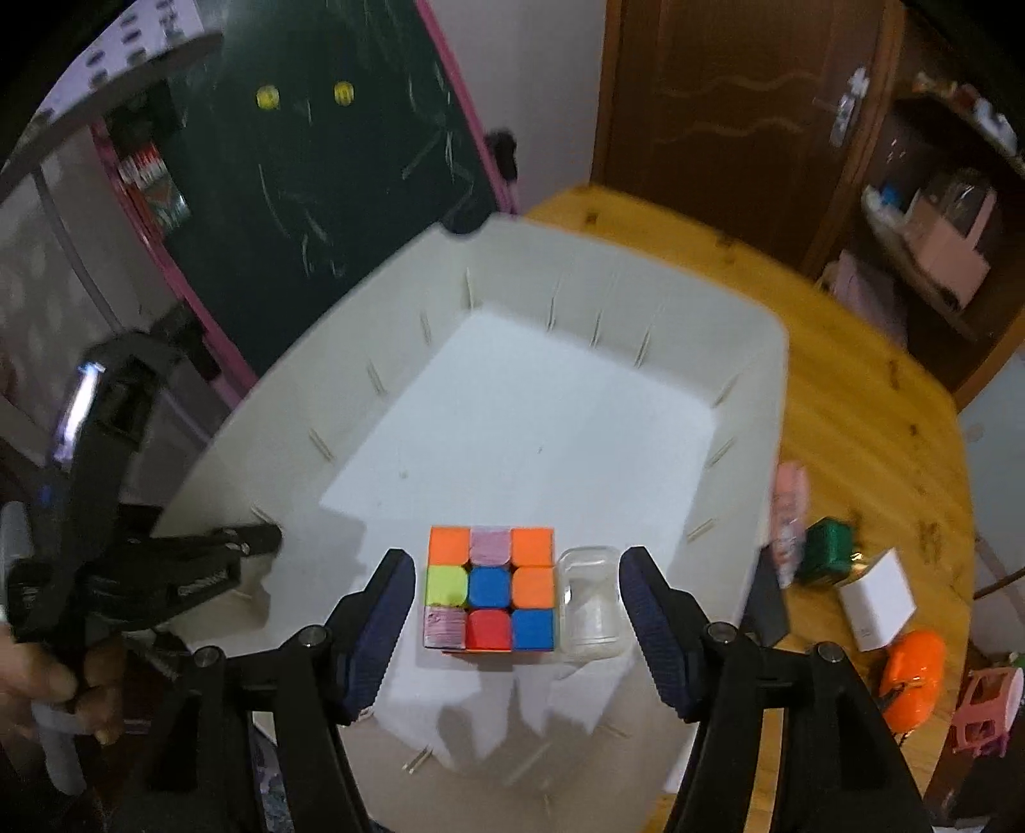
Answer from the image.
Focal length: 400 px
**Find a multicoloured puzzle cube and give the pixel.**
(491, 588)

